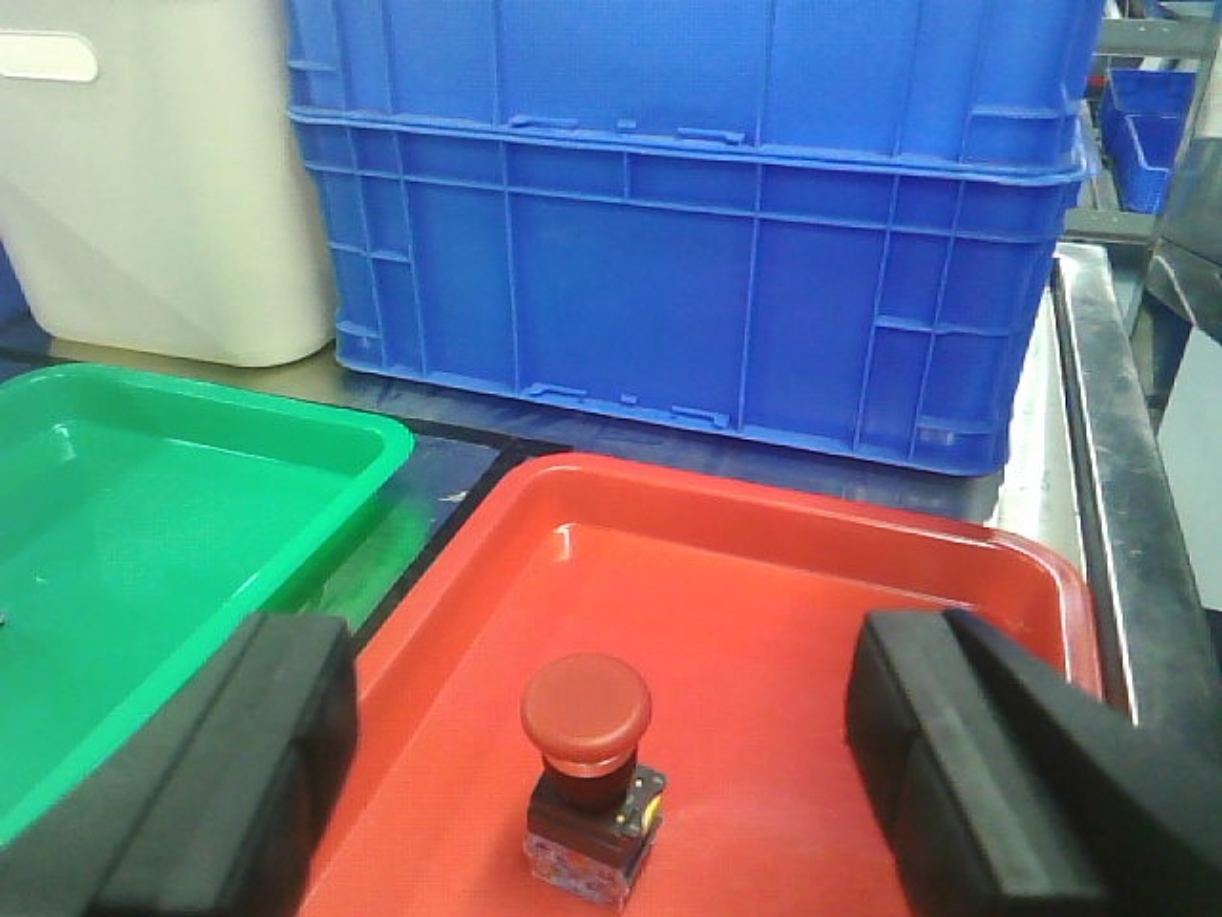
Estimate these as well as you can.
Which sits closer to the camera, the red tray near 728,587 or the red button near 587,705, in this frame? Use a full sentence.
For the red tray near 728,587 versus the red button near 587,705, closer to the camera is the red button.
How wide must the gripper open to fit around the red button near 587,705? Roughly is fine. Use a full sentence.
The width of the red button near 587,705 is 4 cm.
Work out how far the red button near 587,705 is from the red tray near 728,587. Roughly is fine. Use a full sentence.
Between the red button near 587,705 and the red tray near 728,587, the distance is 17 cm.
